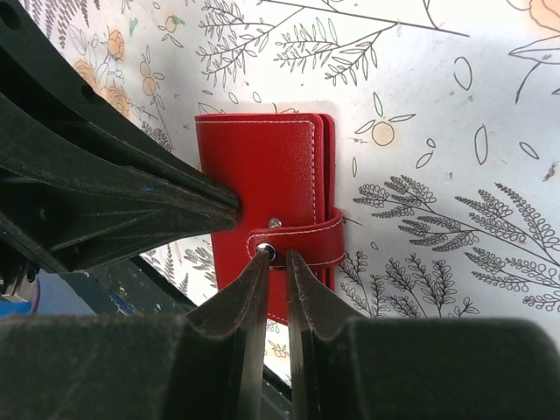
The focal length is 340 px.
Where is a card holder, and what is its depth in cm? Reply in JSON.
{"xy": [275, 157], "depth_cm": 15.2}
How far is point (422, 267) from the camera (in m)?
0.142
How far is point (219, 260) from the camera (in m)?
0.197
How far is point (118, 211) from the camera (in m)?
0.143
